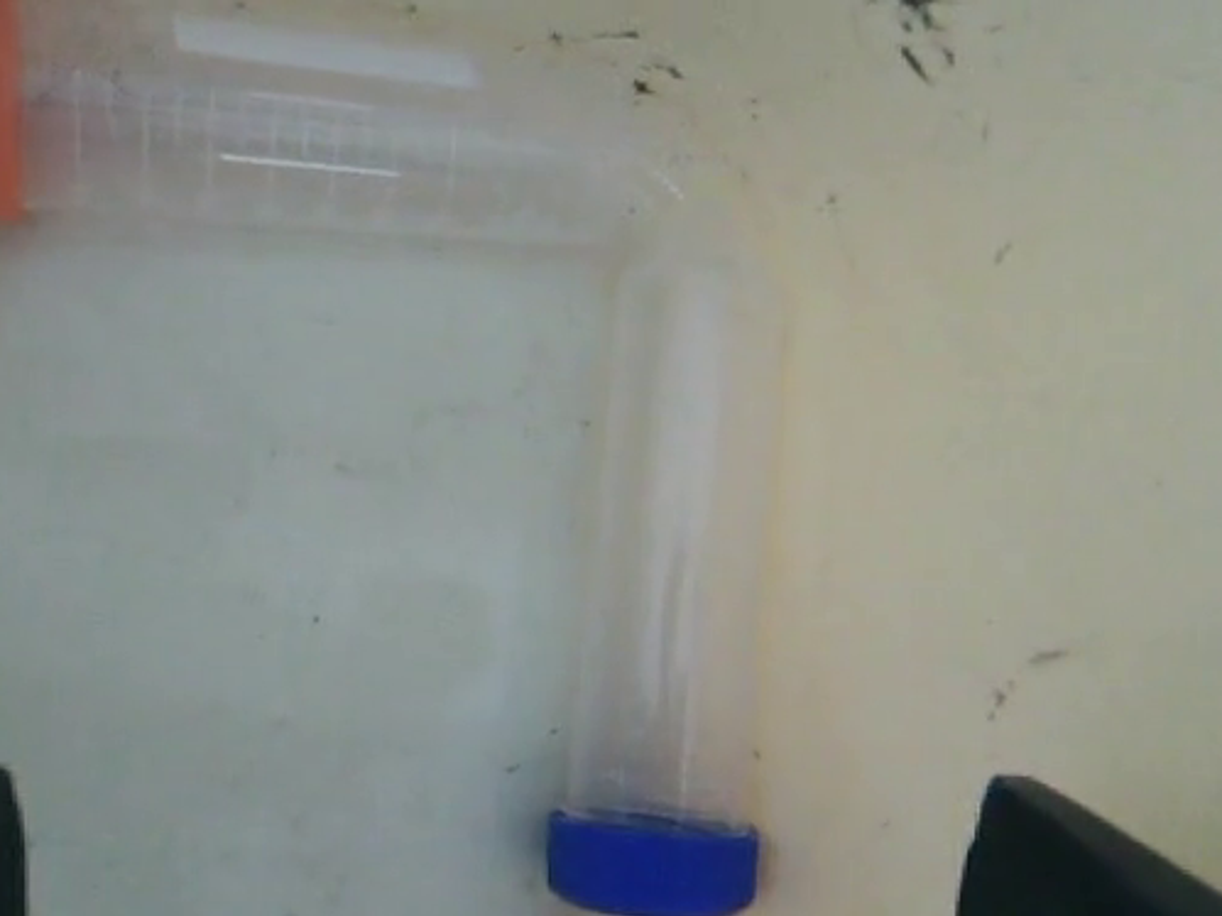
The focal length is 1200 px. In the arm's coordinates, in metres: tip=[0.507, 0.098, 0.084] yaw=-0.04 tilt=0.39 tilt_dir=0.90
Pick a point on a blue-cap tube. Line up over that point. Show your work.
Blue-cap tube: at (677, 589)
Spot straight below the gripper: (383, 706)
Error right in the picture ≈ 0.051 m
Error up in the picture ≈ 0.019 m
Picture right, in the arm's axes = (cos(yaw), sin(yaw)) = (cos(-0.04), sin(-0.04)) = (0.999, -0.040)
Picture up, in the arm's axes = (-sin(yaw), cos(yaw)) = (0.040, 0.999)
Move = error right * picture right + error up * picture up = 0.051 * (0.999, -0.040) + 0.019 * (0.040, 0.999) = (0.052, 0.017) m
New position = tip + move = (0.507, 0.098) + (0.052, 0.017) = (0.559, 0.115) m
Length of the move = sqrt(0.052^2 + 0.017^2) = 0.055 m
Lined up before moving (within 0.02 m)? 0.055 >= 0.02, so no
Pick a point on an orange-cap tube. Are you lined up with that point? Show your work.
Orange-cap tube: at (297, 160)
Spot straight below the gripper: (383, 706)
Error right in the picture ≈ -0.016 m
Error up in the picture ≈ 0.087 m
Picture right, in the arm's axes = (cos(yaw), sin(yaw)) = (cos(-0.04), sin(-0.04)) = (0.999, -0.040)
Picture up, in the arm's axes = (-sin(yaw), cos(yaw)) = (0.040, 0.999)
Move = error right * picture right + error up * picture up = -0.016 * (0.999, -0.040) + 0.087 * (0.040, 0.999) = (-0.013, 0.088) m
New position = tip + move = (0.507, 0.098) + (-0.013, 0.088) = (0.494, 0.186) m
Length of the move = sqrt((-0.013)^2 + 0.088^2) = 0.089 m
Lined up (within 0.02 m)? 0.089 >= 0.02, so no
